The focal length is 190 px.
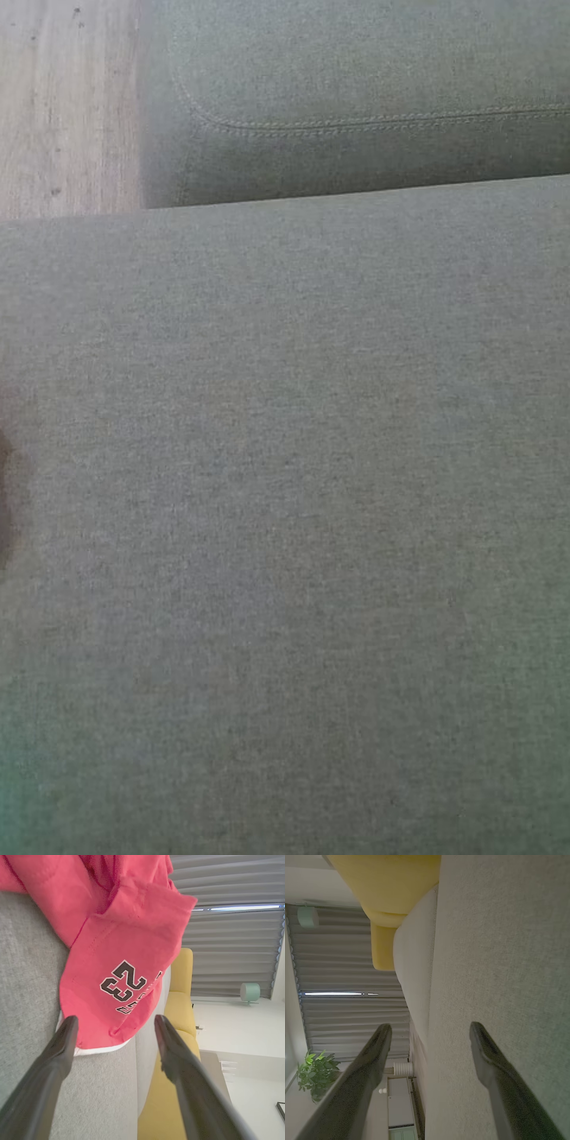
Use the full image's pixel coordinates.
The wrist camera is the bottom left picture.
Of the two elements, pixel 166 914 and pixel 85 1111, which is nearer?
pixel 166 914

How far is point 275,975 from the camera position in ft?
11.27

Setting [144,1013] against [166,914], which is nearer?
[166,914]

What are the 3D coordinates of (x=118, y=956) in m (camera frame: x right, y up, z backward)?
(-0.018, 0.030, -0.140)

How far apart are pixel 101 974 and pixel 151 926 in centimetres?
4.9

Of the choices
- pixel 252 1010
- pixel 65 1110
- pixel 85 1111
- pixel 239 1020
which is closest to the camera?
pixel 65 1110

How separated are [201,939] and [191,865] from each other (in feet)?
3.78

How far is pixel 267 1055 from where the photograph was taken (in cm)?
193.6

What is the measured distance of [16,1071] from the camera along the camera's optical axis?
0.344 ft

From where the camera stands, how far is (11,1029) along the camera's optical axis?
0.329 ft

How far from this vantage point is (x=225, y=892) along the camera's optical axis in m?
3.23

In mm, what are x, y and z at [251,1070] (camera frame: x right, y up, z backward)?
(1058, -712, -1995)

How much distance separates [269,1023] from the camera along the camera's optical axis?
2.62 m

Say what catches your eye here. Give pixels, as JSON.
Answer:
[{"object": "white-trimmed hem", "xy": [98, 1051]}]

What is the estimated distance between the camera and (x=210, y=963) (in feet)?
11.68

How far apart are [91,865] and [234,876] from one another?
148.36 inches

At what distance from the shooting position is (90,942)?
0.13 meters
